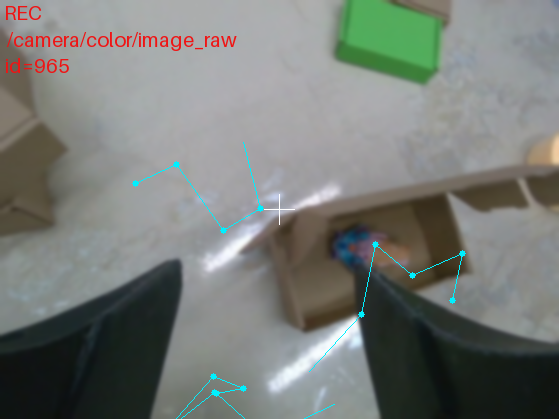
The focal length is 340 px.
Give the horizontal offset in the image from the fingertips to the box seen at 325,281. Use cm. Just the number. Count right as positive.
5.0

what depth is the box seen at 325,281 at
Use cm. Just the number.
35.1

